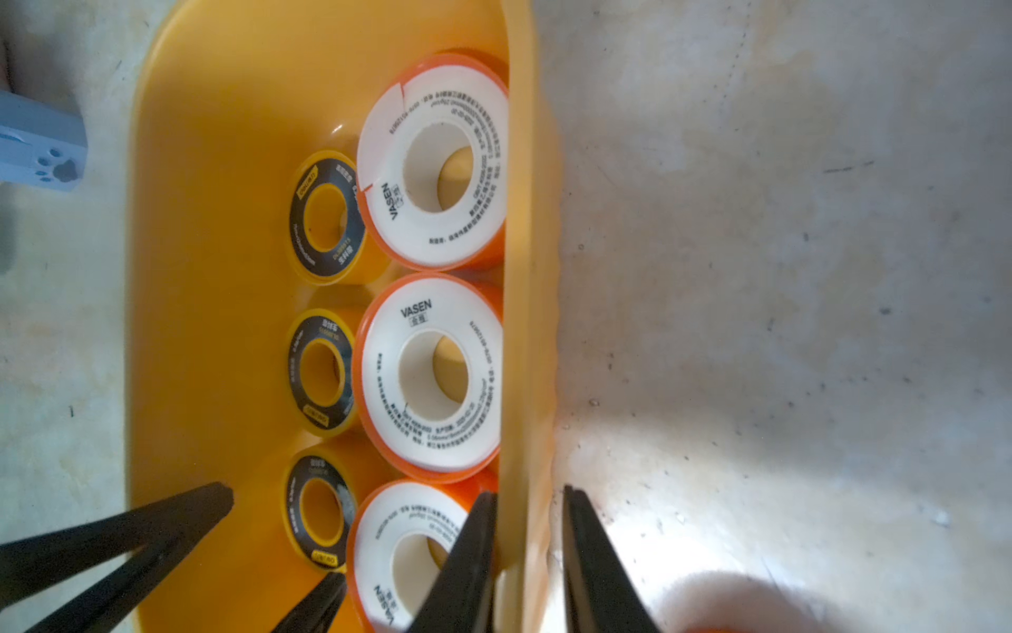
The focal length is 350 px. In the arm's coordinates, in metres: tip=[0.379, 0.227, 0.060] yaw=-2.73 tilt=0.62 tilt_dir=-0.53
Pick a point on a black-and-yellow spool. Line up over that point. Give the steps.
Black-and-yellow spool: at (332, 247)
Spot straight below the gripper: (566, 451)
Error right in the image ≈ -0.107 m
Error up in the image ≈ 0.078 m
Image right, in the arm's axes = (cos(yaw), sin(yaw)) = (cos(-2.73), sin(-2.73)) = (-0.916, -0.400)
Image up, in the arm's axes = (-sin(yaw), cos(yaw)) = (0.400, -0.916)
Move = error right × image right + error up × image up = -0.107 × (-0.916, -0.400) + 0.078 × (0.400, -0.916) = (0.129, -0.029) m
New position = tip + move = (0.379, 0.227) + (0.129, -0.029) = (0.508, 0.198) m
Distance to move = √(0.129² + (-0.029)²) = 0.132 m
Lined up to begin with (within 0.02 m)? 0.132 ≥ 0.02, so no
